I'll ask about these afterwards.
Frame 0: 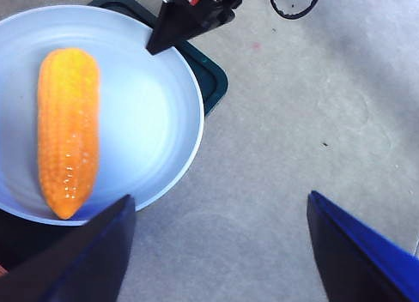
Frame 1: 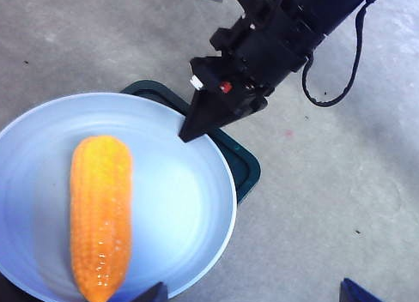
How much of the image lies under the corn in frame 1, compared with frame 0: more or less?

less

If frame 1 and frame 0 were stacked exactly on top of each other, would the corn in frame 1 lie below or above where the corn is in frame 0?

below

